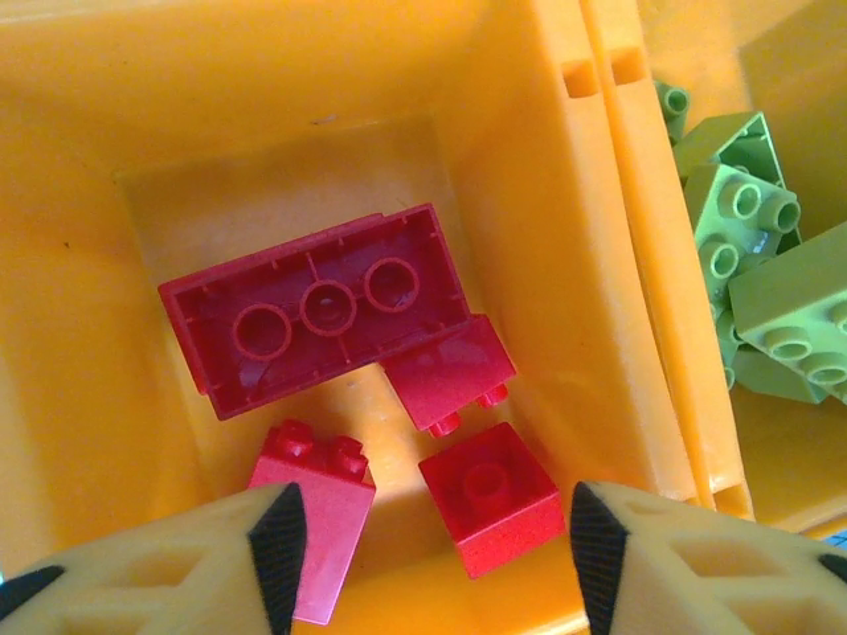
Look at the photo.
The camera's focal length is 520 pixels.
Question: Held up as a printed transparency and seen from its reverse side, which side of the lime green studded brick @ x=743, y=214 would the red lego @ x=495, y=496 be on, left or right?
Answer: right

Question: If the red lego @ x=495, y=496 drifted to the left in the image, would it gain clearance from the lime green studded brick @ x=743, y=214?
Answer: yes

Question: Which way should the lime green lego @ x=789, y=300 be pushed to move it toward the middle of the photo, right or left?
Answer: left

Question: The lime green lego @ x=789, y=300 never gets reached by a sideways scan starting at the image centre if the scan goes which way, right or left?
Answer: left

